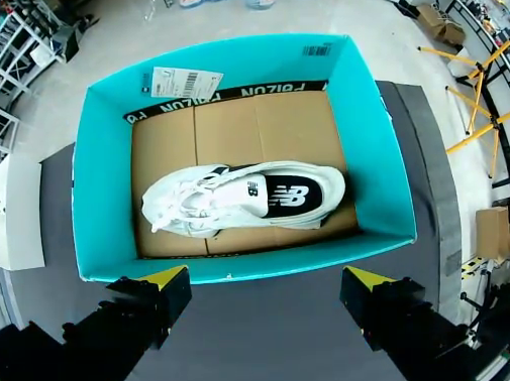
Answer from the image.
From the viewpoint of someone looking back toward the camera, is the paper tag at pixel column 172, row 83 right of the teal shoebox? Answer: yes
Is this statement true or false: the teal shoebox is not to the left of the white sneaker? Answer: true
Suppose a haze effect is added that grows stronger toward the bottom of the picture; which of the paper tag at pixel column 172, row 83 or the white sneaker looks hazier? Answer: the white sneaker
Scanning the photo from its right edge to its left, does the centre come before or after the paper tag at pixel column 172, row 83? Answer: before
